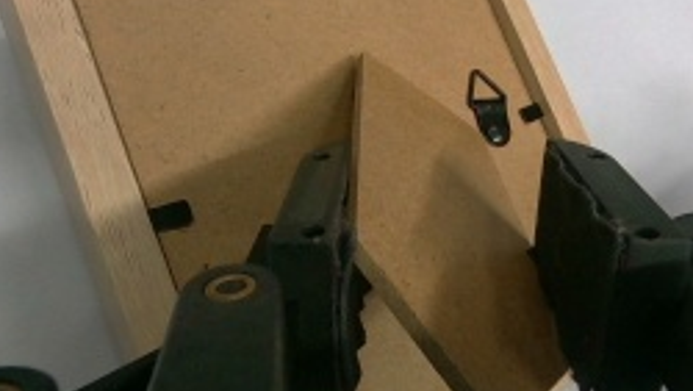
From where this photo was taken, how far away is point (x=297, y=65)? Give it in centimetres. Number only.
12.3
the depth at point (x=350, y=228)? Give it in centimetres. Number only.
8.0
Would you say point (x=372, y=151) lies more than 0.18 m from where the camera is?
No
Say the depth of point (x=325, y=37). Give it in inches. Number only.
5.1
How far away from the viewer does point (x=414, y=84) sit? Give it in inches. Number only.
5.3
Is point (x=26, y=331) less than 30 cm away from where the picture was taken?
Yes
